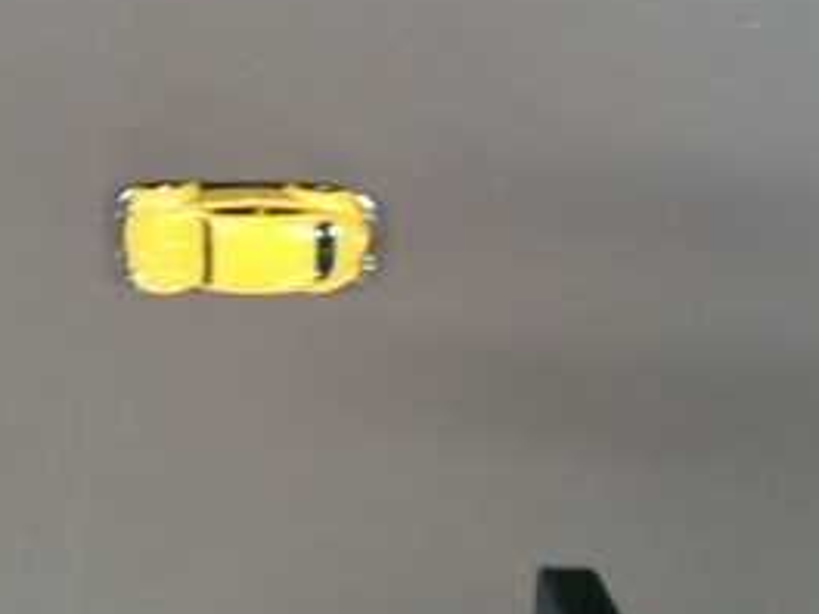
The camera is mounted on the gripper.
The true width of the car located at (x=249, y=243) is 48mm.
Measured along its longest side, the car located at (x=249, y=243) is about 110mm.
